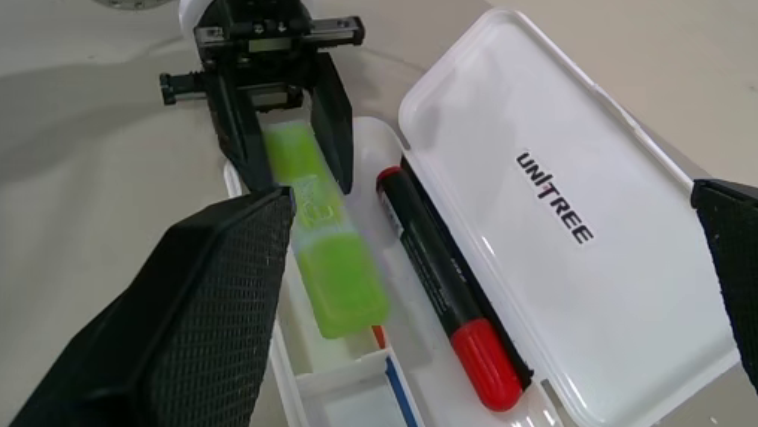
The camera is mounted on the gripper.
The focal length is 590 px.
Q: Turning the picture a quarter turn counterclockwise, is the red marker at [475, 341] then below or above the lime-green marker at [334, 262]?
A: above
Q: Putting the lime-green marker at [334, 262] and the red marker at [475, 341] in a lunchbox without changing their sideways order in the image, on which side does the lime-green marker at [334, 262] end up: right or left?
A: left
